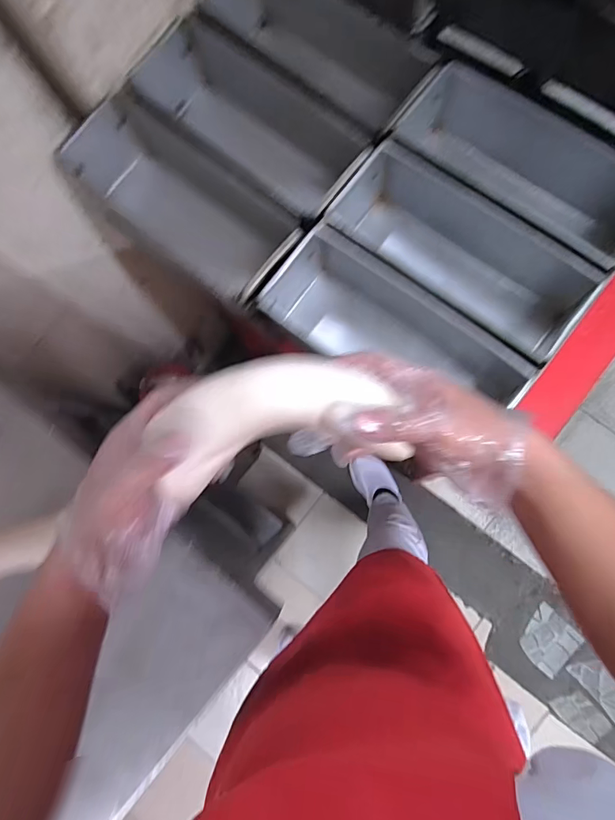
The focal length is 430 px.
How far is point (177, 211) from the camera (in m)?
0.529
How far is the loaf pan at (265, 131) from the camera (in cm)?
60.6
